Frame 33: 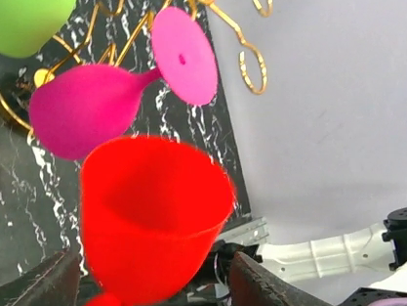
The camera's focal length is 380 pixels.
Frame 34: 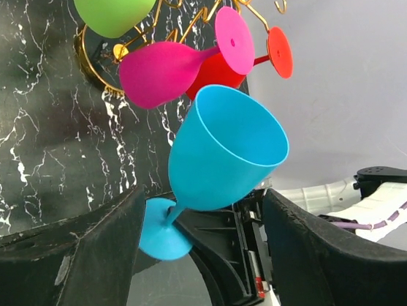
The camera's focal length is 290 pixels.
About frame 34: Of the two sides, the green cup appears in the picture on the left.
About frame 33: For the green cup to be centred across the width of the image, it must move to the right.
